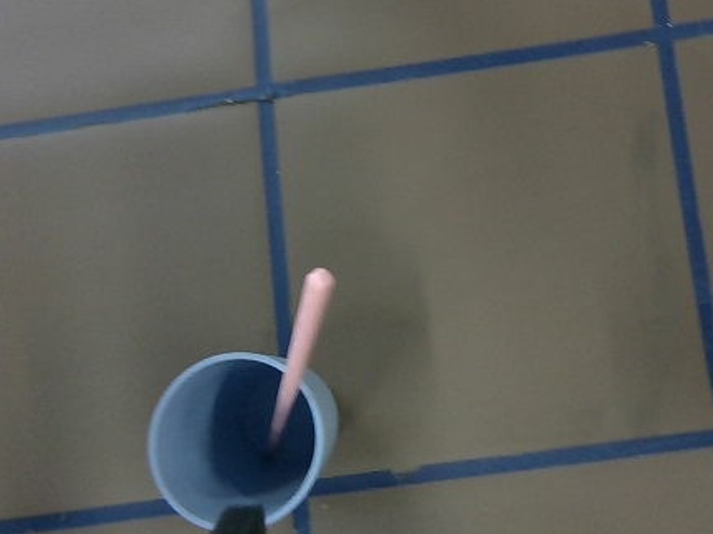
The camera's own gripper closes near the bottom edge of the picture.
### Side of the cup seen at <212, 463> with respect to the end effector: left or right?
Left.

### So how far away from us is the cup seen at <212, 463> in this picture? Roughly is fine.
Approximately 388 mm.

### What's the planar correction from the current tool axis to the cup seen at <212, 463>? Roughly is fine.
Left 127 mm, down 80 mm.

